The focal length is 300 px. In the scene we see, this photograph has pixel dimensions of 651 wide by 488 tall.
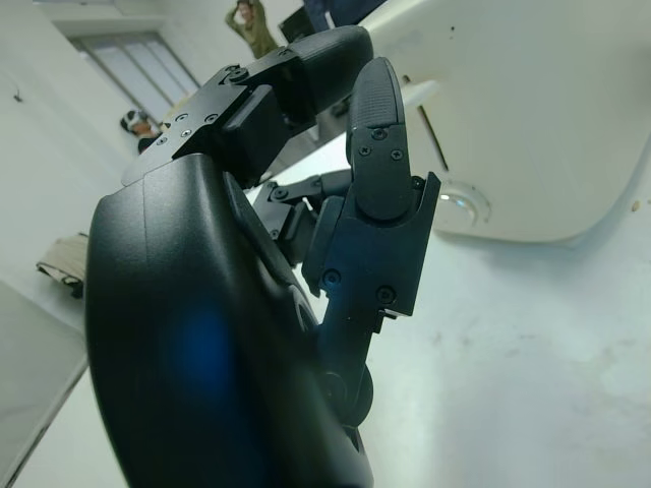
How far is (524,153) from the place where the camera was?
0.482ft

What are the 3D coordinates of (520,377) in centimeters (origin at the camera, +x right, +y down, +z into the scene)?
(10.0, 7.0, 14.8)

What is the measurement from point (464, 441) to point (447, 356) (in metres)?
0.04

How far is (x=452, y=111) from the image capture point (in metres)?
0.15

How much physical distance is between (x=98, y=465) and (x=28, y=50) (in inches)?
90.98

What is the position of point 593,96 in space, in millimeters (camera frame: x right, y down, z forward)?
(127, -65, 137)

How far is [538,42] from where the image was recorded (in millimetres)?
119

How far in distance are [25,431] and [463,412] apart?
5.002ft

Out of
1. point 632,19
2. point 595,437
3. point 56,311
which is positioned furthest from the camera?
point 56,311

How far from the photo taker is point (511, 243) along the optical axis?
20.4 centimetres

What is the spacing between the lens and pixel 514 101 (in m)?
0.13

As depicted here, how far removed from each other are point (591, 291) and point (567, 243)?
1.42 inches

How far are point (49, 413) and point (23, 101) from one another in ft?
4.95

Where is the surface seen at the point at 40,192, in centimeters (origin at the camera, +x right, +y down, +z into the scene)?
(-131.5, -20.6, 141.2)

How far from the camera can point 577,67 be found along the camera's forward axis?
5.02 inches

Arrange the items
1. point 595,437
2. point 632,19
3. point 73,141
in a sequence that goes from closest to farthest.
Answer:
point 595,437, point 632,19, point 73,141

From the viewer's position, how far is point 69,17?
198.7cm

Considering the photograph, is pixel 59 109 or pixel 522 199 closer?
pixel 522 199

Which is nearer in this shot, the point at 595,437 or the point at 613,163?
the point at 595,437

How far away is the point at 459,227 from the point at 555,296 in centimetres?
6.3

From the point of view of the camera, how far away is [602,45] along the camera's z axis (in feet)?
0.43

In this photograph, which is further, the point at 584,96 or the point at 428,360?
the point at 428,360

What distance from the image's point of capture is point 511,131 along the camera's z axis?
5.60 inches
